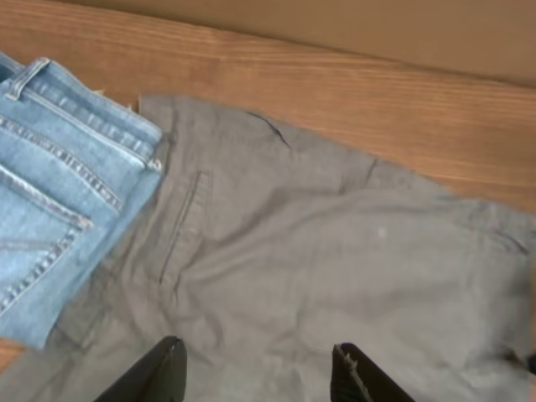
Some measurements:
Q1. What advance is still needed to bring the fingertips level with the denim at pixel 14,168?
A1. That'd be 293 mm.

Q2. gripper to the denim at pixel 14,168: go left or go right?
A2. My answer: left.

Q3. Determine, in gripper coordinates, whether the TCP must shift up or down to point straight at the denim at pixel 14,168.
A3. You'd move down.

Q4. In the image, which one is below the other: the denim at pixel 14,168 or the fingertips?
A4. In the image, the fingertips are below the denim at pixel 14,168.

